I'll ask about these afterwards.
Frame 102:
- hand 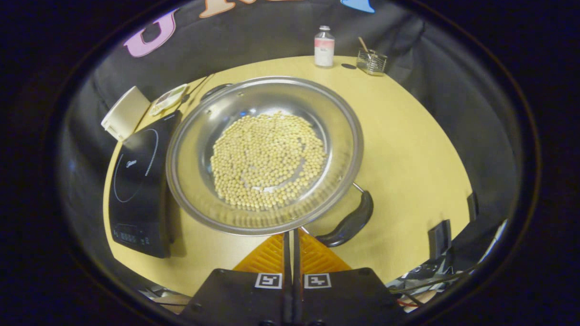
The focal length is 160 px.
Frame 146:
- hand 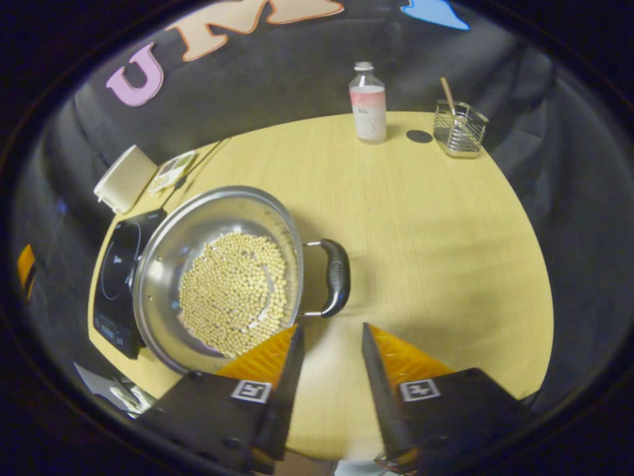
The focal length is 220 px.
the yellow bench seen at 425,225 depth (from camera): 252 millimetres
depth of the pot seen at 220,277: 285 millimetres
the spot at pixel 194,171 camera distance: 482 millimetres
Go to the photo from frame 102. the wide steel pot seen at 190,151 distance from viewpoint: 210 millimetres
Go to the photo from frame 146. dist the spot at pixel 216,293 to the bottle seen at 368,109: 404 millimetres
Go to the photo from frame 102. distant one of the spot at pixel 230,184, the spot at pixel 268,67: the spot at pixel 268,67
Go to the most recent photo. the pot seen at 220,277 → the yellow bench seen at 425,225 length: 298 millimetres
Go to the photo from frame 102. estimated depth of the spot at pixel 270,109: 260 millimetres
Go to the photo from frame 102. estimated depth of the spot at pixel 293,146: 232 millimetres
